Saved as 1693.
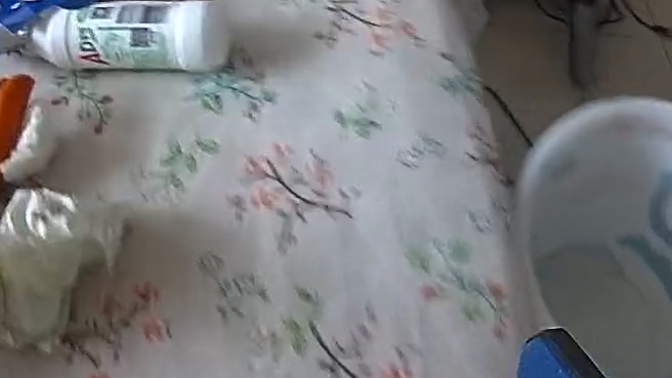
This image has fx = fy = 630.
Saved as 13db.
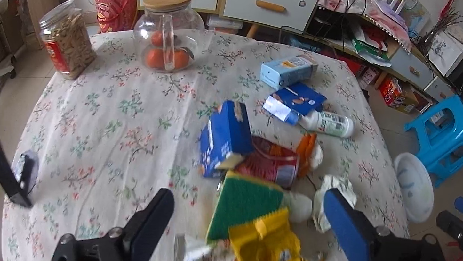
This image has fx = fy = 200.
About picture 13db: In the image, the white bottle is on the right.
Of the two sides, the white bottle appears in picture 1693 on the left.
